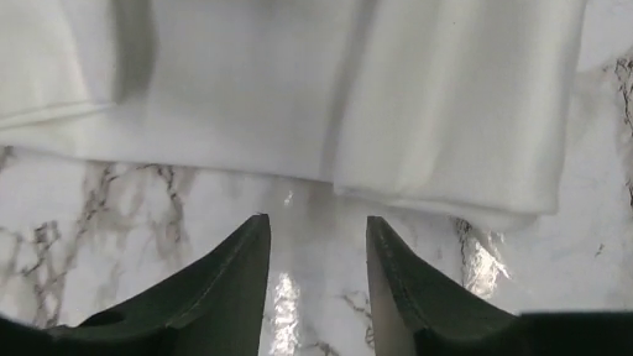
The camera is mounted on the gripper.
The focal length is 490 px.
> Along the line the hand is pointing, how far ahead of the fingertips does the white cloth seen at <385, 52> lie? Answer in cm. Format: JSON
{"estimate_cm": 7.5}
> Verify: TCP axis passes within 1 centimeter of the white cloth seen at <385, 52>. Format: JSON
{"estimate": false}
